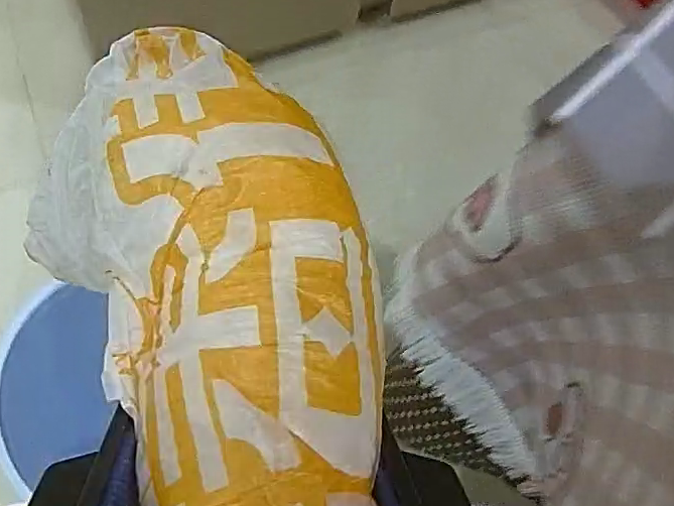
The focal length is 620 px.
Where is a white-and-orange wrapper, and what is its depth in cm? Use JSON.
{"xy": [248, 358], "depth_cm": 9.0}
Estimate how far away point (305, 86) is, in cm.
91.7
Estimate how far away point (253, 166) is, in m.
0.109
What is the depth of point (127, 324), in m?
0.112
